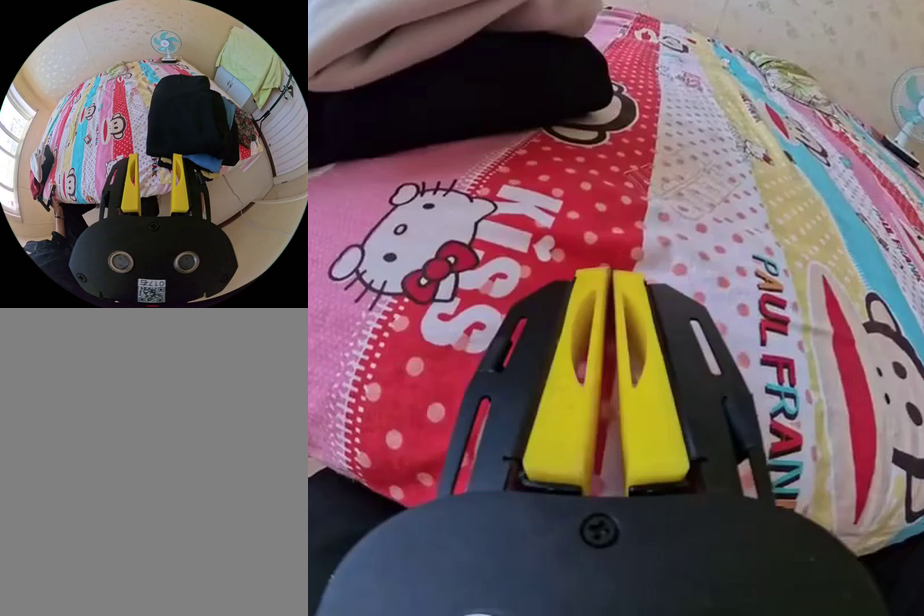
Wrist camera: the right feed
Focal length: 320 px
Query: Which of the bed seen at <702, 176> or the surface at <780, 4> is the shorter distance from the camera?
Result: the bed seen at <702, 176>
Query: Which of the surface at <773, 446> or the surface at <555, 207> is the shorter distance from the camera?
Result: the surface at <773, 446>
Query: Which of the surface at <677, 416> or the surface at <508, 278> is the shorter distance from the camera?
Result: the surface at <677, 416>
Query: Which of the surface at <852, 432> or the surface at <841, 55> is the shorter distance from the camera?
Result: the surface at <852, 432>
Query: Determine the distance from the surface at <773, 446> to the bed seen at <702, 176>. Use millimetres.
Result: 243 mm
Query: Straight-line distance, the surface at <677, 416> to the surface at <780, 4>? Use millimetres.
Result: 1756 mm
